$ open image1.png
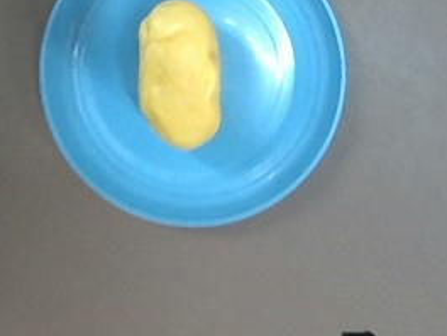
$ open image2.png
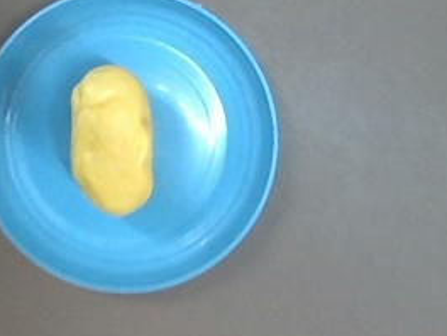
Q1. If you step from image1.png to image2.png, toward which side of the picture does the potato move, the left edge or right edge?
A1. left edge

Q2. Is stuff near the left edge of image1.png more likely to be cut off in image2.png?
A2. yes

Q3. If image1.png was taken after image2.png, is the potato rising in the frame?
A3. yes

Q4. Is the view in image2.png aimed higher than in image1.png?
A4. yes

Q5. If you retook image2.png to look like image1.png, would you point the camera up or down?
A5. down

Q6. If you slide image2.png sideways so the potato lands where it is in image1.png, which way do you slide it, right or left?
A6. right

